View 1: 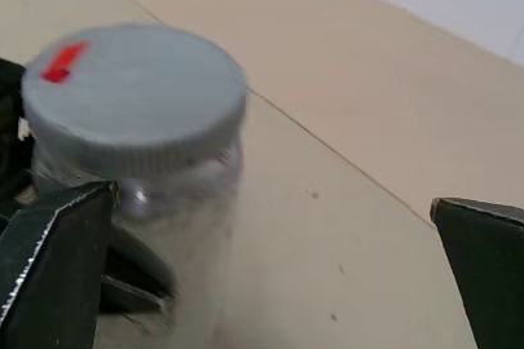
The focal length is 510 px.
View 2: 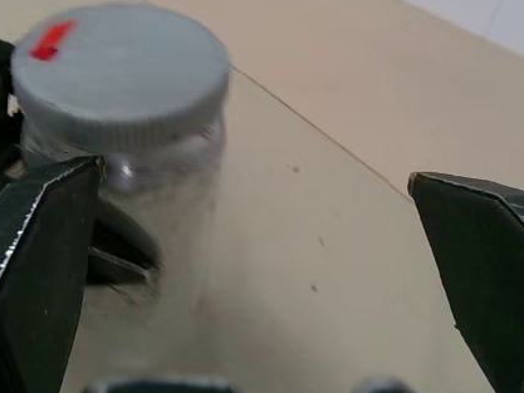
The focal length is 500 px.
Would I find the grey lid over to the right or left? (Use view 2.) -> left
